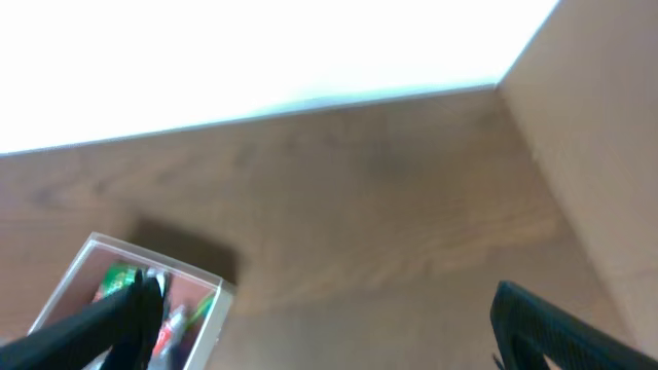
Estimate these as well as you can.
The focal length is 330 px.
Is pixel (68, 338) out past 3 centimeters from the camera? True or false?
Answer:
True
